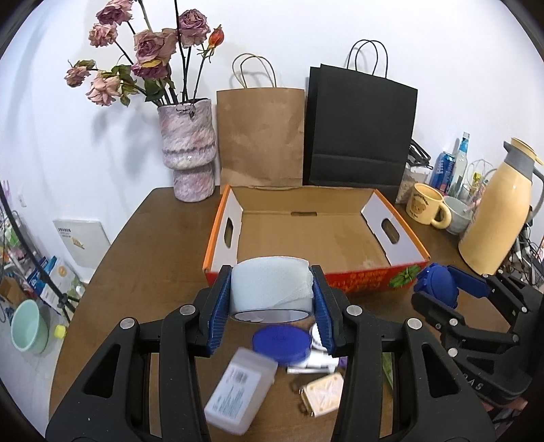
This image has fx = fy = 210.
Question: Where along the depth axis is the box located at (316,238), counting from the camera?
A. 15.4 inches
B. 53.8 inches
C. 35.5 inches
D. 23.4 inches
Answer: A

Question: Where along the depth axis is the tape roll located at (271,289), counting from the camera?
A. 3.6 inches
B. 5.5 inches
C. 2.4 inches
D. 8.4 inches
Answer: A

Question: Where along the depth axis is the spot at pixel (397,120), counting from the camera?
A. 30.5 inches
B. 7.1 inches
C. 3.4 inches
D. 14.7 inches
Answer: D

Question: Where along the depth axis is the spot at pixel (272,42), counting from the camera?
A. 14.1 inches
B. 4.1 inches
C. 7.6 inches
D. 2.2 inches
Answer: A

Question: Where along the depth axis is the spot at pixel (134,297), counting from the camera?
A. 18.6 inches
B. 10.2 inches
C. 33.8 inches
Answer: B

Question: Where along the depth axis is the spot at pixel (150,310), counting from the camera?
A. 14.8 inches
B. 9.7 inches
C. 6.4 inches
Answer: B

